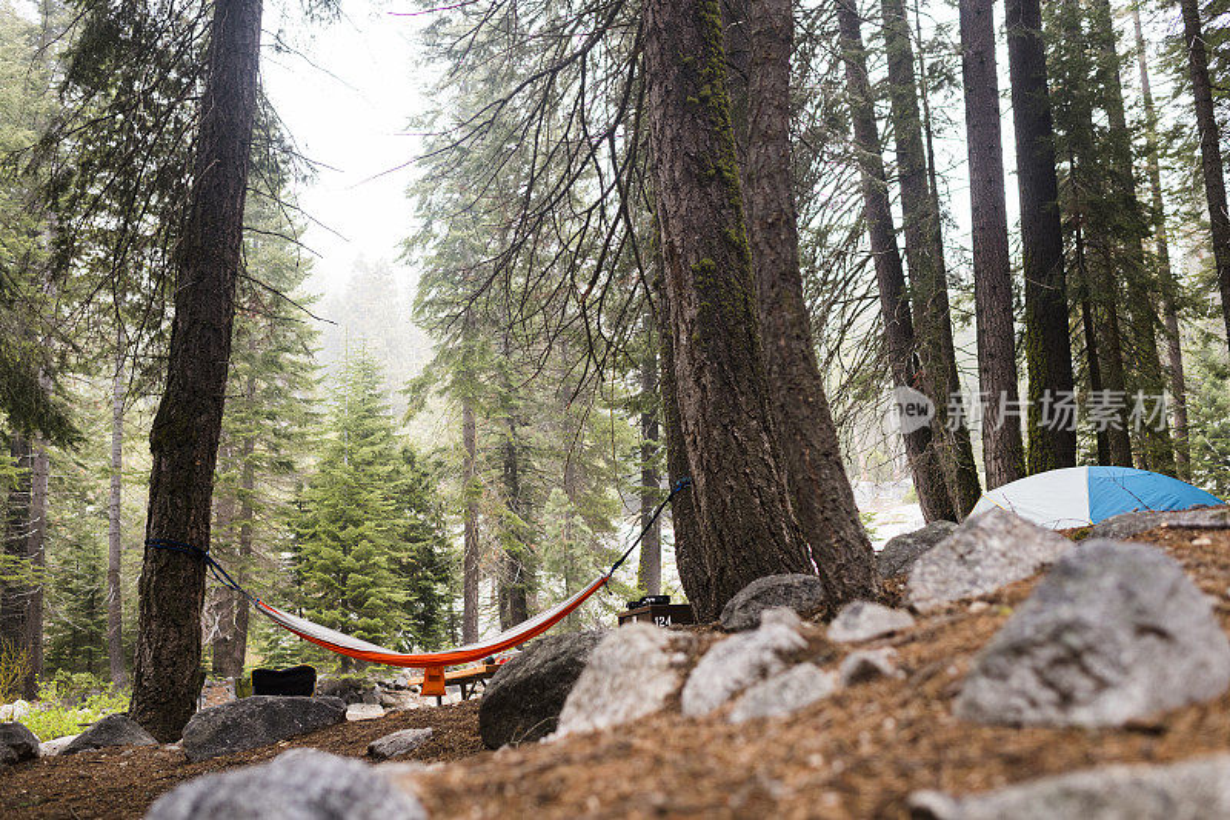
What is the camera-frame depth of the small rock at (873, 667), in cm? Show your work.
Edges: (838, 671), (895, 660)
Physical span across the view ≈ 12.0 cm
Span in the image = √((895 - 838)² + (671 - 660)²) = 58 px
Focal length ≈ 700 px
Distance from the camera = focal length × physical span / span in the image = 700 × 12.0 / 58 = 144.8 cm
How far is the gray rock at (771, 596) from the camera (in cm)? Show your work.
Edges: (720, 617), (821, 584)
Physical span across the view ≈ 39.6 cm
Span in the image = √((821 - 720)² + (617 - 584)²) = 106 px
Distance from the camera = focal length × physical span / span in the image = 700 × 39.6 / 106 = 261.5 cm
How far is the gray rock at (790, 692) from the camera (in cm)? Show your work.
Edges: (730, 721), (832, 673)
Physical span across the view ≈ 22.9 cm
Span in the image = √((832 - 730)² + (721 - 673)²) = 113 px
Distance from the camera = focal length × physical span / span in the image = 700 × 22.9 / 113 = 141.9 cm
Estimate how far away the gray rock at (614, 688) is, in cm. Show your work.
Edges: (552, 738), (691, 635)
Physical span across the view ≈ 43.8 cm
Span in the image = √((691 - 552)² + (738 - 635)²) = 173 px
Distance from the camera = focal length × physical span / span in the image = 700 × 43.8 / 173 = 177.2 cm
